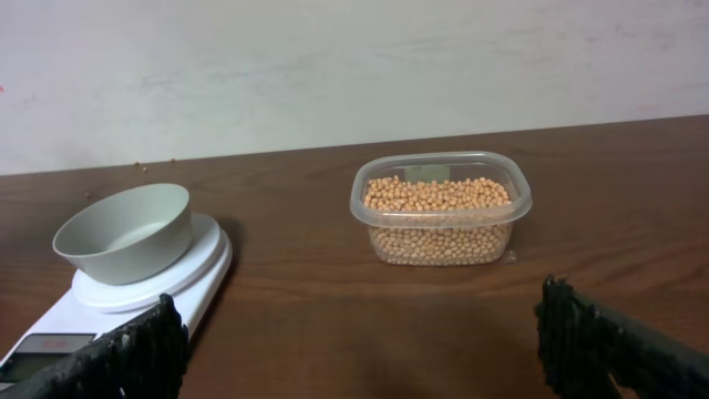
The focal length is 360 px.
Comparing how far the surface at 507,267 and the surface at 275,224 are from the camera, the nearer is the surface at 507,267.
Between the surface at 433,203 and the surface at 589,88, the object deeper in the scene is the surface at 589,88.
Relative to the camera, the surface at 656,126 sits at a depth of 53.5cm.
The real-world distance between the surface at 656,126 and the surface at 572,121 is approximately 11.2cm.
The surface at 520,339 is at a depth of 26.7cm.
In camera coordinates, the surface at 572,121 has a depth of 57.2cm.
